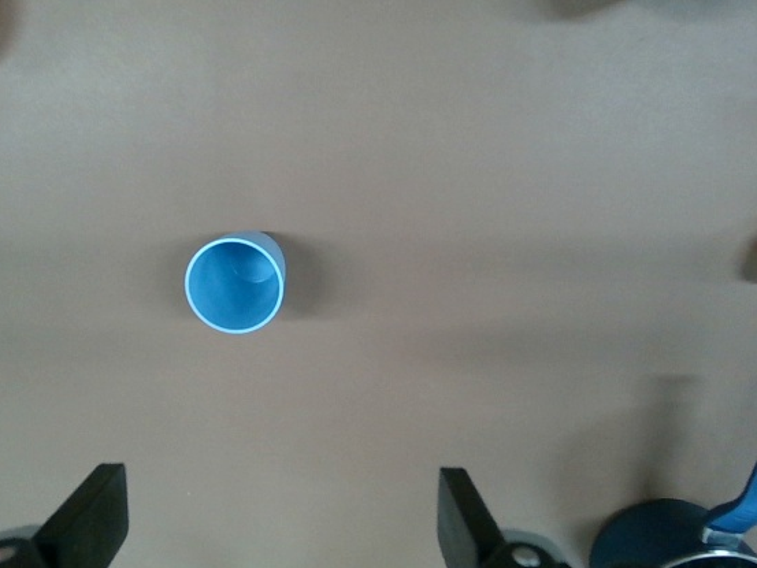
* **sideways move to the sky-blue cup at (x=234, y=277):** 7.1 centimetres to the left.
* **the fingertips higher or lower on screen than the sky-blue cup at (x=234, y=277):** Lower.
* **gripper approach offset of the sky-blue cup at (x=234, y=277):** 35.8 centimetres.
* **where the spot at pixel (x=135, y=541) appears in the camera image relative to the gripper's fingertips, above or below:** Below.
